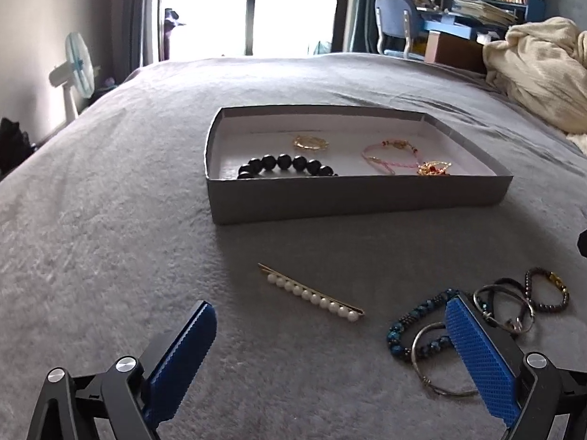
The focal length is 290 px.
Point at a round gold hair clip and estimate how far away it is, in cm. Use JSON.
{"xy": [307, 142], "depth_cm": 32.4}
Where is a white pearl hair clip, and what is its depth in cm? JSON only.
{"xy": [280, 281], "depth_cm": 16.0}
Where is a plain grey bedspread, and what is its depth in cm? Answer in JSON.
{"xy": [91, 251], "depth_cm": 15.4}
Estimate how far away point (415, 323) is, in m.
0.150
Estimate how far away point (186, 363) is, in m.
0.077
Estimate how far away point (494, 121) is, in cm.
61.9
